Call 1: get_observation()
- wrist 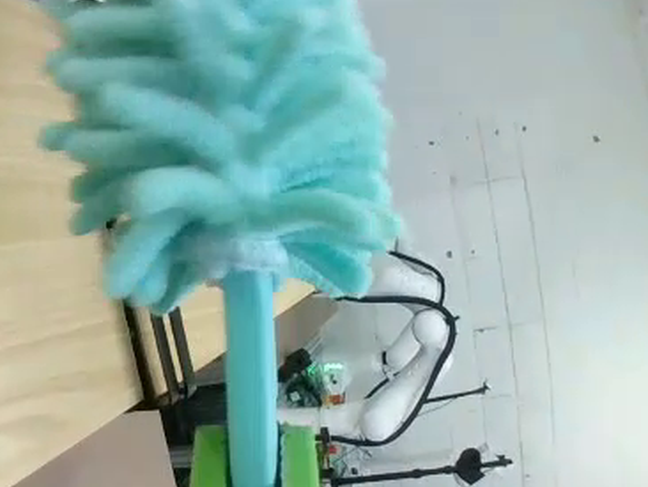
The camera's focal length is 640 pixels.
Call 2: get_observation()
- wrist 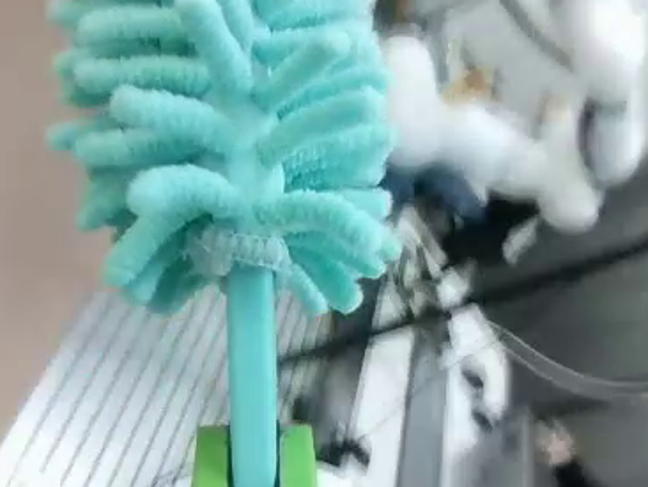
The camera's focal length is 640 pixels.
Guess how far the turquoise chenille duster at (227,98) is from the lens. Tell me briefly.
About 0.13 m.

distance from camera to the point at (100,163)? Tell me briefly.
Estimated at 0.13 m.

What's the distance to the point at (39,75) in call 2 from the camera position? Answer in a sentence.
It's 0.69 m away.

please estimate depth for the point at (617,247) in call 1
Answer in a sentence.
The camera is 3.37 m from the point at (617,247) in call 1.

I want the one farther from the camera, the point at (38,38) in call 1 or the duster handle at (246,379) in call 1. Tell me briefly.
Looks like the point at (38,38) in call 1.

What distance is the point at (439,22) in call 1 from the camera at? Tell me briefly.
3.50 m, roughly.

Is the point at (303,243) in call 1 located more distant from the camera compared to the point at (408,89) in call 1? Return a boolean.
False

